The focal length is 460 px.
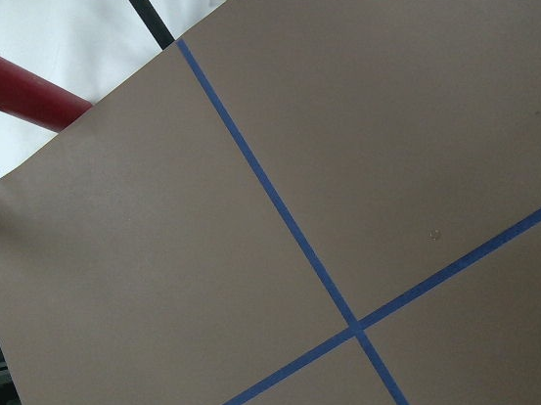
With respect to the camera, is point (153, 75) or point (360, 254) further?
point (153, 75)

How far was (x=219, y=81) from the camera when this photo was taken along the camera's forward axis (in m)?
0.538

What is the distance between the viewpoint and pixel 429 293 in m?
0.434

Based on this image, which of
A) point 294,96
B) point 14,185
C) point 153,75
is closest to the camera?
point 294,96

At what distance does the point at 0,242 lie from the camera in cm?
60.4

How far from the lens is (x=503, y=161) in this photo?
43.1 cm

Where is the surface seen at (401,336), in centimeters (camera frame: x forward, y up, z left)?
(43.7, -12.9, -12.6)

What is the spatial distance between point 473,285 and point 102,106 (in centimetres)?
48.0

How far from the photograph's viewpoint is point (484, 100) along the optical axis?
0.444 metres

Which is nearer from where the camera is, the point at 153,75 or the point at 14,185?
the point at 153,75

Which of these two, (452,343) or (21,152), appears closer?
(452,343)

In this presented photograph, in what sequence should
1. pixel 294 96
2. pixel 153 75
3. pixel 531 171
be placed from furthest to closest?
pixel 153 75 > pixel 294 96 > pixel 531 171

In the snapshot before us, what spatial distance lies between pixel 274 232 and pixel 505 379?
25.7 centimetres

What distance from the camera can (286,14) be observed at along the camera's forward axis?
52.4cm

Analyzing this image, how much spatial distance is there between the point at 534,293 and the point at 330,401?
21.7cm

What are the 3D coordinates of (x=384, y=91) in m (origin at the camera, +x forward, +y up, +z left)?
(0.476, 0.117, -0.120)

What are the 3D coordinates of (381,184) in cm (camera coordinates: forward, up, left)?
(46.4, 1.9, -11.3)

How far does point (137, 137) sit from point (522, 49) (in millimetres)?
435

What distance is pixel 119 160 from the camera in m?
0.565

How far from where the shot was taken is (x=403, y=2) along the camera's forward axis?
19.05 inches

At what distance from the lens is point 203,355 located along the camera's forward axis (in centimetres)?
49.6

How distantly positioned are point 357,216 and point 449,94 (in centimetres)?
15.4

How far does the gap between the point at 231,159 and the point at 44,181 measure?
0.858 ft
